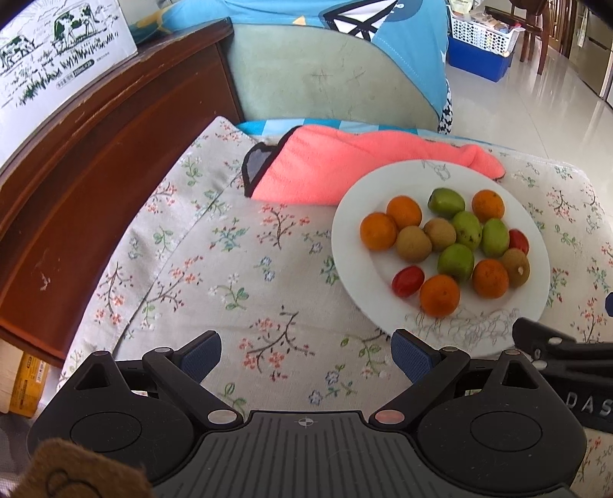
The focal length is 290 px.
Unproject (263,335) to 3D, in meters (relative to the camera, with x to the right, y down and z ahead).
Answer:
(-0.033, 0.054, 0.214)

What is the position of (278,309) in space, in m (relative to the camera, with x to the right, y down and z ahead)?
(-0.022, 0.035, 0.224)

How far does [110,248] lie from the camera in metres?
0.255

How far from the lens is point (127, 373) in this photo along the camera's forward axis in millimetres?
79

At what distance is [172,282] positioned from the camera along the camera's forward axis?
257mm

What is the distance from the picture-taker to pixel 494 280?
180 mm

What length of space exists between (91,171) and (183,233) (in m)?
0.124

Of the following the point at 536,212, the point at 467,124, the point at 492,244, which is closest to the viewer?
the point at 492,244

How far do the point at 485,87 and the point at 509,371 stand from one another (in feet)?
5.438

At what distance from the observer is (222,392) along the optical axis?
0.633 feet

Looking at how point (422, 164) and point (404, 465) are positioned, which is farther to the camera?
point (422, 164)

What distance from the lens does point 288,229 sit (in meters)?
0.267

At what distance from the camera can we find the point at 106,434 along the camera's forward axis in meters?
0.043

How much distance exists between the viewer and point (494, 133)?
2.783 ft

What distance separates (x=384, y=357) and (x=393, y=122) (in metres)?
0.328

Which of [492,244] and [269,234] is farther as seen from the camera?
[269,234]

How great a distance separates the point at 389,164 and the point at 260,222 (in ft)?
0.475

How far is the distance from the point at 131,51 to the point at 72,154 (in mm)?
172

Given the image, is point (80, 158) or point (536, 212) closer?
point (80, 158)

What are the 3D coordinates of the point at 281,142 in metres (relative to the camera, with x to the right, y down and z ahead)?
(-0.027, -0.131, 0.285)

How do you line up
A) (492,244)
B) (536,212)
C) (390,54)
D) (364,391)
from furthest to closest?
(390,54) → (536,212) → (492,244) → (364,391)

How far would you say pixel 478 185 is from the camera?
0.820ft

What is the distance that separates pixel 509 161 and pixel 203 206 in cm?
38.9
